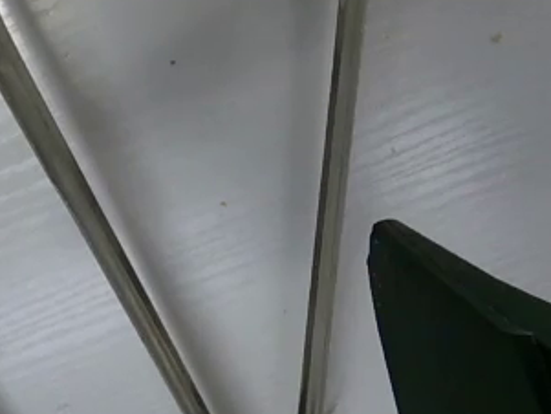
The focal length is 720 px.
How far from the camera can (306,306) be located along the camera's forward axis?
9.36 inches

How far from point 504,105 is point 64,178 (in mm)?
132

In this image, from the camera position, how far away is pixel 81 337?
0.769ft

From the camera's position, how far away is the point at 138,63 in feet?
0.66

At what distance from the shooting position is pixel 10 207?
0.21 metres

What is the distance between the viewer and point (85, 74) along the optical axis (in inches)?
7.89

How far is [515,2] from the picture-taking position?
0.20 meters

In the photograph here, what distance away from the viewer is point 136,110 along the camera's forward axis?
0.21 meters

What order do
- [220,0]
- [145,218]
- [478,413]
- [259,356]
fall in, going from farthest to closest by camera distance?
[259,356]
[145,218]
[220,0]
[478,413]

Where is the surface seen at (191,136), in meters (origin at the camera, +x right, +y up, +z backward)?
(-0.025, 0.021, -0.211)

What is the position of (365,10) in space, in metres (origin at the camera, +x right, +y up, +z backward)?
(0.025, 0.055, -0.201)

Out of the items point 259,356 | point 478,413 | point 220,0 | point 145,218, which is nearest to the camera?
point 478,413

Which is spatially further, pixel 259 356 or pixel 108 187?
pixel 259 356

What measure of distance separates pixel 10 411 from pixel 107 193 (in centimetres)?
8.8

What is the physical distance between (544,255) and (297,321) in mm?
80

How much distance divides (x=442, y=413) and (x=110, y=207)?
132 millimetres

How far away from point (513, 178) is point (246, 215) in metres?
0.08

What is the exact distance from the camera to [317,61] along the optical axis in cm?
20.6

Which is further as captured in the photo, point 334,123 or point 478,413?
point 334,123

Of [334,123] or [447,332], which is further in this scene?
[334,123]

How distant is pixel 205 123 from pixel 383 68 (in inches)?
2.11

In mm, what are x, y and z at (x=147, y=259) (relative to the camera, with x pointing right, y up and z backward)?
(-41, -16, -226)

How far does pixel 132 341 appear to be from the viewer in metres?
0.24
